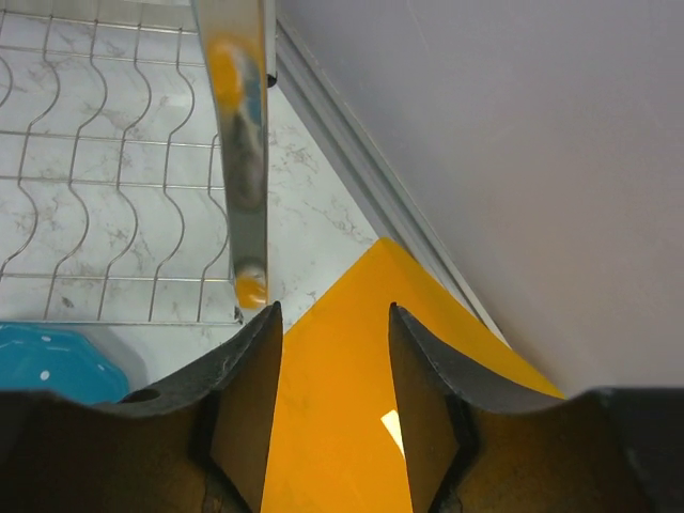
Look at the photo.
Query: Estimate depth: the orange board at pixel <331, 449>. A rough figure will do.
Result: 36 cm.
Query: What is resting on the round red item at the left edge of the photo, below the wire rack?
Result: That item is blue, not red, and nothing is seen resting on it.
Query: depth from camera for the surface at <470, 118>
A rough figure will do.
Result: I'd estimate 33 cm.
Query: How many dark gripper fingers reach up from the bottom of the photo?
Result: Two.
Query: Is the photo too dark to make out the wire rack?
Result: No, it's lit well enough to see the rack clearly.
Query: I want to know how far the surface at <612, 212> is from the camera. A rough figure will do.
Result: 26 cm or so.
